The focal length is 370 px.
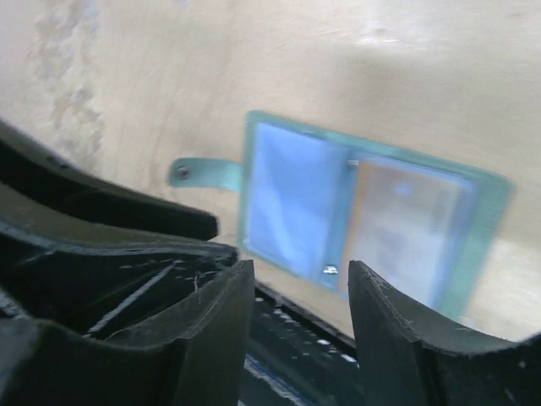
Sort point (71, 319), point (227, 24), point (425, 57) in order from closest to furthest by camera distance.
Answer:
point (71, 319)
point (425, 57)
point (227, 24)

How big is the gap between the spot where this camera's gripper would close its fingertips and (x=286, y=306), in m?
0.133

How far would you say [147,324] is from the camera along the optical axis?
3.27 inches

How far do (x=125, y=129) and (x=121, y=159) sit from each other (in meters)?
0.030

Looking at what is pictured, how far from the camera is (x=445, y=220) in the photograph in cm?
18.7

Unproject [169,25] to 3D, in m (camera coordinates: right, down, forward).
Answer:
(-0.072, -0.127, 0.270)

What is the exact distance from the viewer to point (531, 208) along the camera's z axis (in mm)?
162

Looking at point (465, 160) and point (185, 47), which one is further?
point (185, 47)

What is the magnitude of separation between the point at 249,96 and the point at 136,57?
0.116 metres

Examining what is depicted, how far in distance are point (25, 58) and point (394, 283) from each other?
1.393ft

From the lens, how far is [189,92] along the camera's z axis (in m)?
0.275

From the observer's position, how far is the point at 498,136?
16.3 centimetres

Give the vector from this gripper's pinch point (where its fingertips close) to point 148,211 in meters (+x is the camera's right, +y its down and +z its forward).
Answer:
(-0.069, -0.024, 0.032)

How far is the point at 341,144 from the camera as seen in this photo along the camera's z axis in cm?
21.1

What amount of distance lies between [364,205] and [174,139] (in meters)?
0.164

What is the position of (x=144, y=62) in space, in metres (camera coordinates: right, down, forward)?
(-0.098, -0.109, 0.296)

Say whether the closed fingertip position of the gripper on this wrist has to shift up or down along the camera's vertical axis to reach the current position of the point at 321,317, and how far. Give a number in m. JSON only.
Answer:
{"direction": "down", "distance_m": 0.053}

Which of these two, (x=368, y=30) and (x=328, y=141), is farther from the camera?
(x=328, y=141)

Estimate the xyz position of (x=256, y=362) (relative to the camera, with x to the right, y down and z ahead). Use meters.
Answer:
(-0.011, 0.130, 0.300)

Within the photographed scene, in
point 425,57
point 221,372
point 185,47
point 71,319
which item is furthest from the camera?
point 185,47

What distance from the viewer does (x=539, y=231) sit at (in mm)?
162

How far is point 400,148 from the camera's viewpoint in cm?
19.2

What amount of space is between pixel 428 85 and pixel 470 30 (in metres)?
0.029

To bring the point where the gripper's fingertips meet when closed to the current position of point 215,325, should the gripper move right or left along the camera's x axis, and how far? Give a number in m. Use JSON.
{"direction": "left", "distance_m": 0.025}

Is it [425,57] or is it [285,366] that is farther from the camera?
[285,366]

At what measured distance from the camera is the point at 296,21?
0.693 ft

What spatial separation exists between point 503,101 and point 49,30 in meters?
0.389
